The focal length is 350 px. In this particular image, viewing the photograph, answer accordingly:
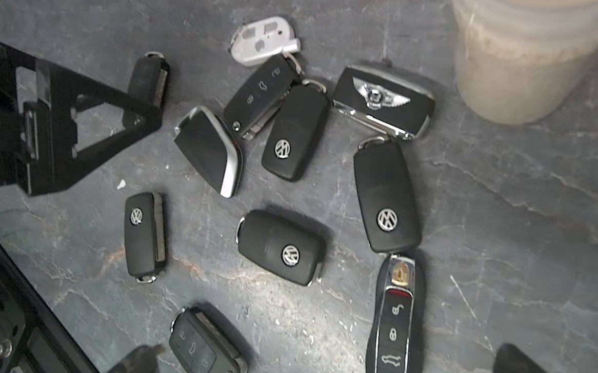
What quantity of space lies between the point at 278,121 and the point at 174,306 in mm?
166

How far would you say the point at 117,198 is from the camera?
1.112 feet

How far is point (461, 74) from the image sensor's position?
0.557 ft

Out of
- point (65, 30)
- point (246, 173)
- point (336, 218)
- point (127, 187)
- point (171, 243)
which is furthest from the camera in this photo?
point (65, 30)

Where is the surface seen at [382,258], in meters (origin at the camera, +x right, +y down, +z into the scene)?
(0.055, 0.043, 0.224)

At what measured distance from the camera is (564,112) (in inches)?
7.17

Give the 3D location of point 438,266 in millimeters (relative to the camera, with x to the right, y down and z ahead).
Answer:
(86, 45, 208)

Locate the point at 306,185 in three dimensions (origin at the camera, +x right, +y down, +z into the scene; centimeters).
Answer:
(0.7, -0.2, 25.2)

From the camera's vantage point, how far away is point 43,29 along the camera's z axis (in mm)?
423

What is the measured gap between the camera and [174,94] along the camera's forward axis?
1.046 ft

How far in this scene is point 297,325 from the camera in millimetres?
247

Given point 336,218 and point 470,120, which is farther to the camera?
point 336,218

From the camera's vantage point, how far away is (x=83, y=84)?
0.689 feet

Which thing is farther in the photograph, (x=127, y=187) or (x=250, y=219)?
(x=127, y=187)

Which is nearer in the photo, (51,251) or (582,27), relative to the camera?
(582,27)

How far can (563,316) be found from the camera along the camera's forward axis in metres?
0.178

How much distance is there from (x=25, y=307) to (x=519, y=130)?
454 mm

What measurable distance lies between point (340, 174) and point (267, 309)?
10.5cm

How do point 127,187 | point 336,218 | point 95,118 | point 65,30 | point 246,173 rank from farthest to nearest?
point 65,30, point 95,118, point 127,187, point 246,173, point 336,218

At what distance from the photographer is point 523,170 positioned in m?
0.190

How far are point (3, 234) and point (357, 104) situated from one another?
42.2cm

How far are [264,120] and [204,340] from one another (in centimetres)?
15.4

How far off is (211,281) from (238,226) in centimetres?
5.2
